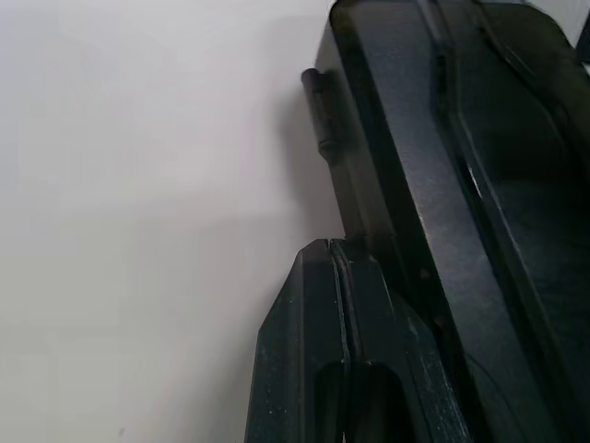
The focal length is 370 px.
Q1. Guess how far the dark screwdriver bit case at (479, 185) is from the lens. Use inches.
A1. Roughly 3.2 in.

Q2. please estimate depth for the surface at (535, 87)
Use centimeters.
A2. Roughly 9.7 cm.

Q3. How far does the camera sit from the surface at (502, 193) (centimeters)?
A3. Roughly 8.0 cm.

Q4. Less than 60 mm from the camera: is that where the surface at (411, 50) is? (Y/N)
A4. N.

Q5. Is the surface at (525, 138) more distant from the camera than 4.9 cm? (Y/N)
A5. Y.

